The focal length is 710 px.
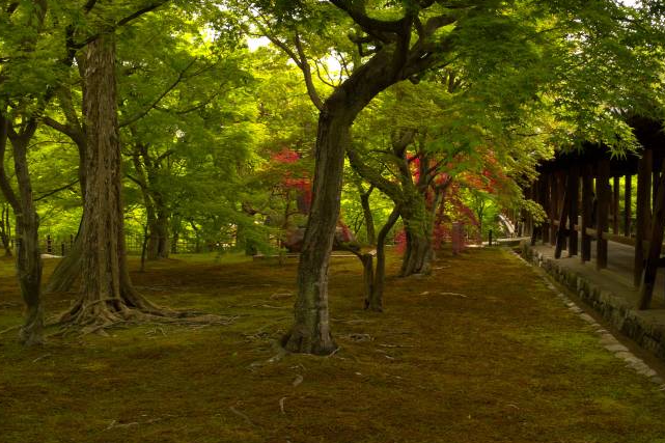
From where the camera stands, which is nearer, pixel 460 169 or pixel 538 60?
pixel 538 60

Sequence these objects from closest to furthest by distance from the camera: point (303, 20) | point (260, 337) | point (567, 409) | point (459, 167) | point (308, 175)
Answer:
point (567, 409) → point (303, 20) → point (260, 337) → point (459, 167) → point (308, 175)

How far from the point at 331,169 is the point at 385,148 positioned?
23.2ft

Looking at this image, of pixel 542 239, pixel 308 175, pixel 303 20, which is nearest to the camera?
pixel 303 20

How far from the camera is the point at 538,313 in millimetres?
12959

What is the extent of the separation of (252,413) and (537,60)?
15.6 feet

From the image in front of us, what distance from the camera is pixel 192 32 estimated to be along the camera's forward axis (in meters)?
13.9

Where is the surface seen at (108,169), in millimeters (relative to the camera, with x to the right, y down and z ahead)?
(-3725, -859, 11905)

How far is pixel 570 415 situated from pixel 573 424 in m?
0.31

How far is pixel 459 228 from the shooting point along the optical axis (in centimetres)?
2588

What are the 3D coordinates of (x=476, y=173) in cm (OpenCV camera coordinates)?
(357, -118, 1737)

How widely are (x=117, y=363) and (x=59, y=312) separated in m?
4.72

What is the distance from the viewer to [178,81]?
1425cm

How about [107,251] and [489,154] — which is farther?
[489,154]

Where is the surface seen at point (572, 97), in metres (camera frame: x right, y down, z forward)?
(2.78, -1.44, 8.11)

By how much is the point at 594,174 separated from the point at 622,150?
11.3m

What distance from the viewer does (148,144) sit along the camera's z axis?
54.4 feet

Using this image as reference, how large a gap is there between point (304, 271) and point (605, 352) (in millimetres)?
4322

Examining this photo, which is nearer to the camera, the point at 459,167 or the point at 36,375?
the point at 36,375

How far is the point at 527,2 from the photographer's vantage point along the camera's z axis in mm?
8110

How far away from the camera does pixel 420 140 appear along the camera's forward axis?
15.3m

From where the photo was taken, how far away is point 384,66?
8.71 m

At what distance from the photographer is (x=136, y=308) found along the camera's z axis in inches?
489
